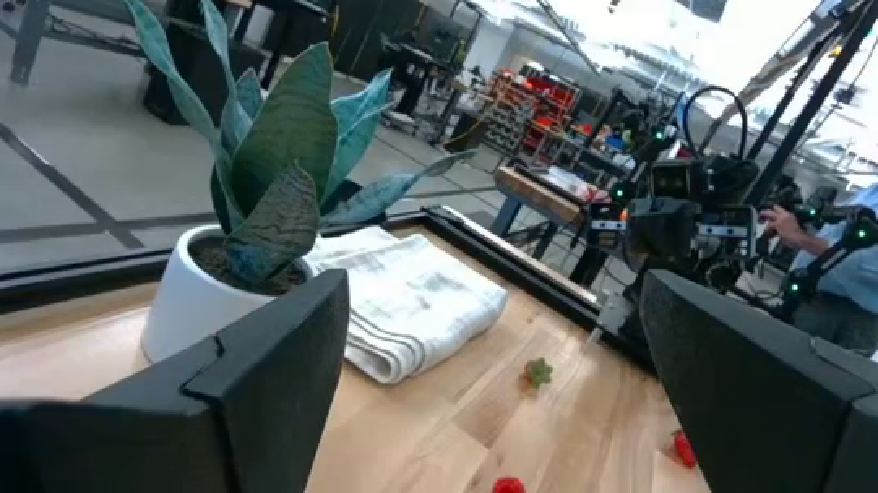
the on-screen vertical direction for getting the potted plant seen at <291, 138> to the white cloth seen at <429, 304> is down
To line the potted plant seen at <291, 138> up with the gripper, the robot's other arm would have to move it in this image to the right.
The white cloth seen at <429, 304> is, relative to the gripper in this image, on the left.
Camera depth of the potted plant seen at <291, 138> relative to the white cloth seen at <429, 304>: closer.
